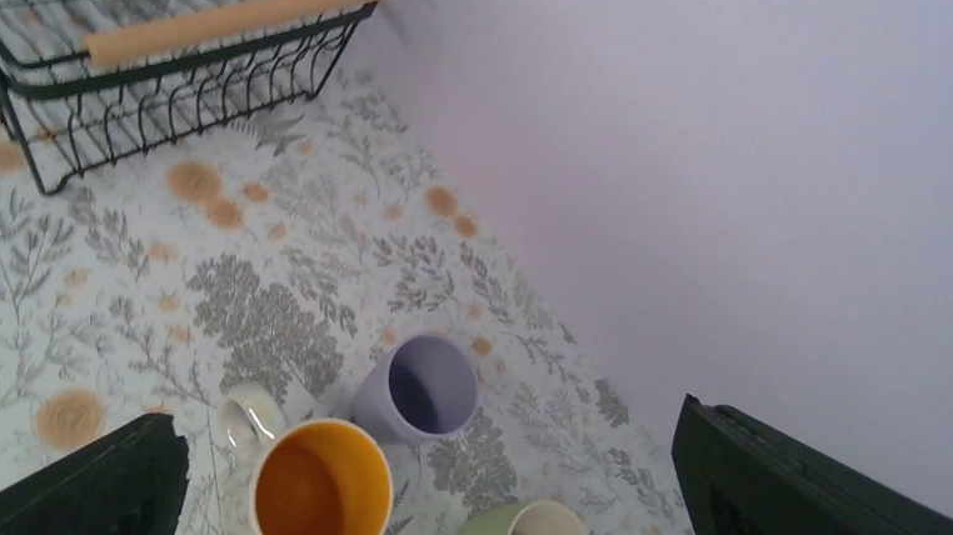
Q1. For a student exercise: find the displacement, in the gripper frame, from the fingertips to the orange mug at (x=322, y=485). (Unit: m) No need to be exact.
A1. 0.09 left / 0.27 down / 0.22 forward

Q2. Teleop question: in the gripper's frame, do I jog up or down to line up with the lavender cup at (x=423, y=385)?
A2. down

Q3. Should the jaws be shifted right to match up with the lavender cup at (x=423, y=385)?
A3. No.

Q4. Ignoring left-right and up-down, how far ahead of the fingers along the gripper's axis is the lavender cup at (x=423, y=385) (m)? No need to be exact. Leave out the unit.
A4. 0.30

